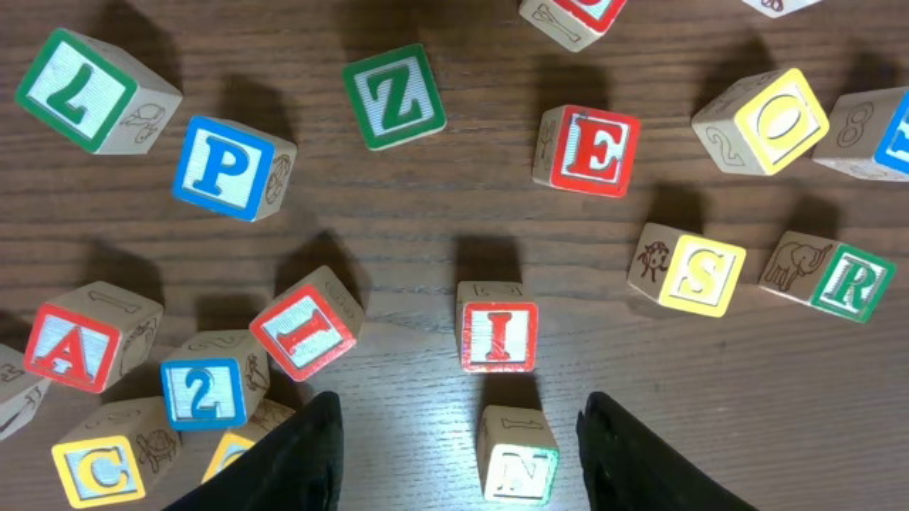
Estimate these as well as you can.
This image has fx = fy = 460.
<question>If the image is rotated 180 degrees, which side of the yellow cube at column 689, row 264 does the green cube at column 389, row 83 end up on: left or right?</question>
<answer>right</answer>
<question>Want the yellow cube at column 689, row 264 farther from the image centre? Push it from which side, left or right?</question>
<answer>left</answer>
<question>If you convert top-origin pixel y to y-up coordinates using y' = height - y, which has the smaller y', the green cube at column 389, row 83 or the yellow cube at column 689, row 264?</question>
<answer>the yellow cube</answer>
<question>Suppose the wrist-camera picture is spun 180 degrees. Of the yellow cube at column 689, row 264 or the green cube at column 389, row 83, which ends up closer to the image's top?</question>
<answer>the yellow cube</answer>
